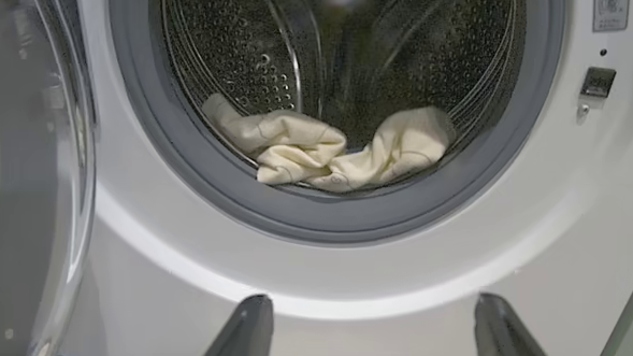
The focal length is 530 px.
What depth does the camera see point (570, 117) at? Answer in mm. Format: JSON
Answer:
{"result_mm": 395}
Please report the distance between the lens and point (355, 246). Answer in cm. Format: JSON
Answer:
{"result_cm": 47.5}
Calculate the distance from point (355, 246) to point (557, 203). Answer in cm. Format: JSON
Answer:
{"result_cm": 18.0}
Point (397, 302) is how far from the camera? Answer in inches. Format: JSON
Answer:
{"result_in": 19.2}
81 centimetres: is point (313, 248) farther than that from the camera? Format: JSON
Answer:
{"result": false}
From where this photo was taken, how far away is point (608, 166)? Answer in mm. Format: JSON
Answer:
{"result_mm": 396}
